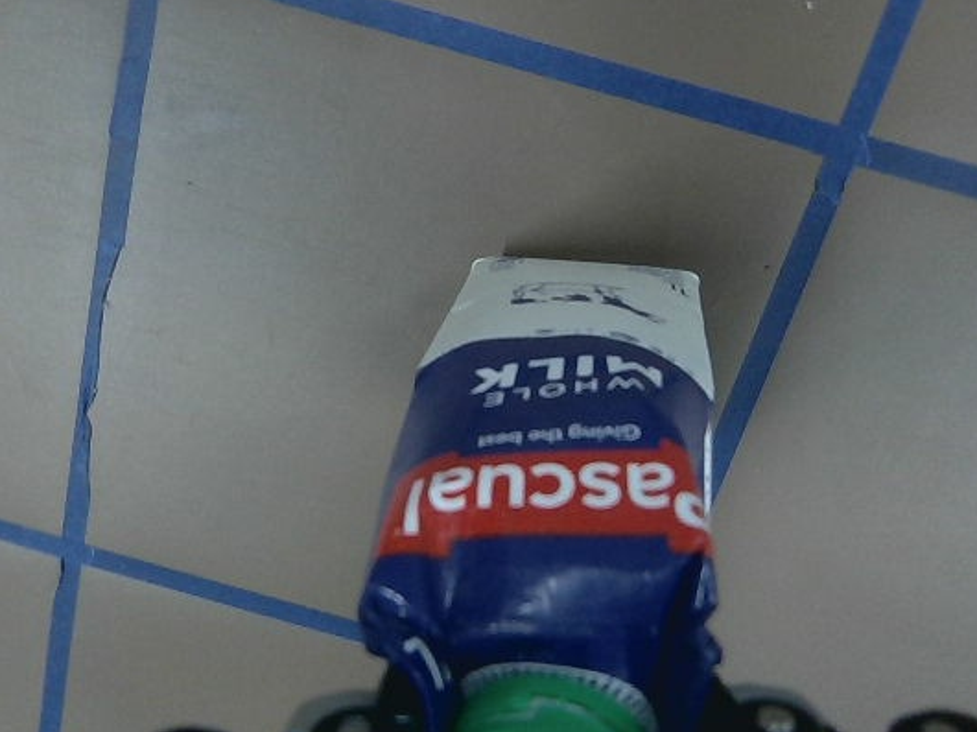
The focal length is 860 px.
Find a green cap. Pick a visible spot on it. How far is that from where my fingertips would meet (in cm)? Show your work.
Where the fingertips would meet: pixel (535, 650), depth ≈ 16.0 cm
Green cap: pixel (535, 721), depth ≈ 11.8 cm
Ahead = object depth − fingertip depth = 11.8 − 16.0 = -4.2 cm
Right of the fingertips ≈ -0.3 cm
Down from the fingertips ≈ -0.5 cm
Straight-line distance = √(ahead² + right² + down²) = √((-4.2)² + (-0.3)² + (-0.5)²) = 4.2 cm
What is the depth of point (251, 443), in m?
0.338
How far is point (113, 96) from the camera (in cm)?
29.8
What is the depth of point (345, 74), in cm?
28.8
